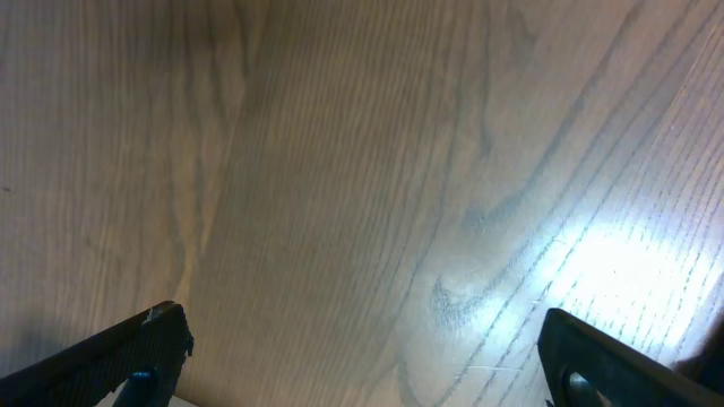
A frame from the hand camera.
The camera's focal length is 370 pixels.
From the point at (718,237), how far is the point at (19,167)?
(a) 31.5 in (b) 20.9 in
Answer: b
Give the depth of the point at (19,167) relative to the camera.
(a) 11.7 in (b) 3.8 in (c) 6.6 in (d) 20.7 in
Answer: a
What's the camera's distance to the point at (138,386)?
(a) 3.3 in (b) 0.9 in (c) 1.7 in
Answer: a
